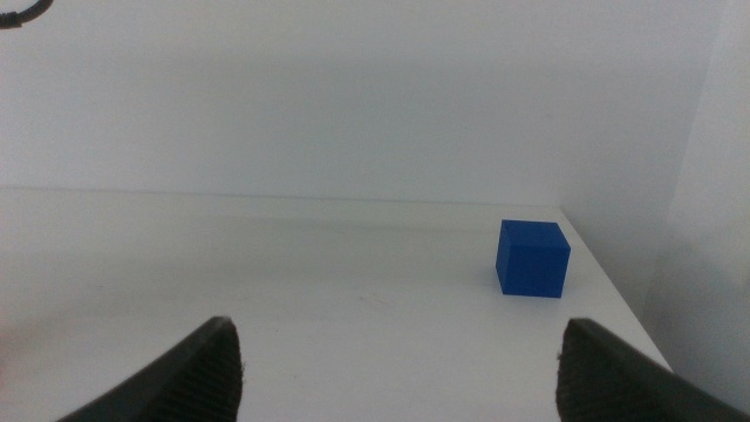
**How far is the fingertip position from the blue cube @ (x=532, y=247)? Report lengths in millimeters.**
About 371 mm

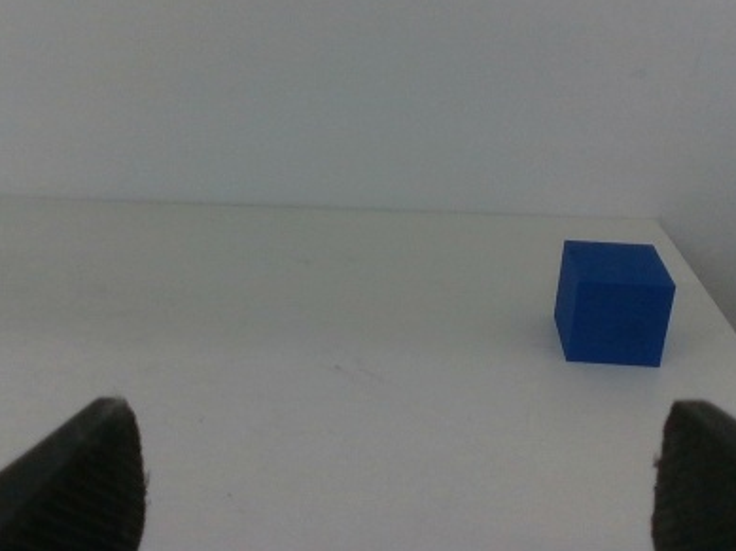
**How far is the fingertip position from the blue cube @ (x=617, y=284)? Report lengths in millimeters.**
About 371 mm

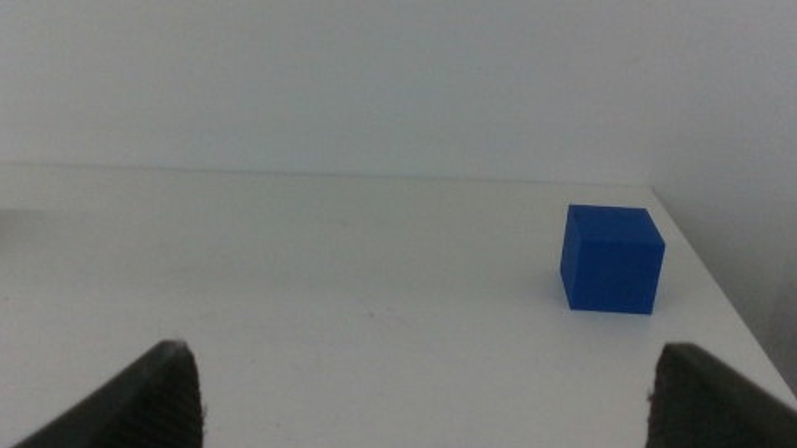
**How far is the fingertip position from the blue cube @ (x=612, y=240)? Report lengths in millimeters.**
About 371 mm

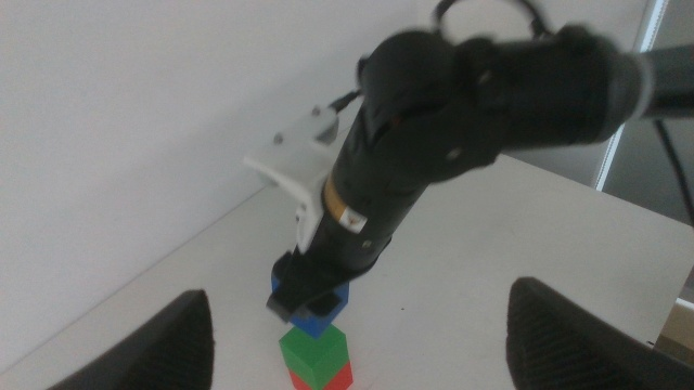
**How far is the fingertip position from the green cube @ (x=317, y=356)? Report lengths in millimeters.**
About 396 mm

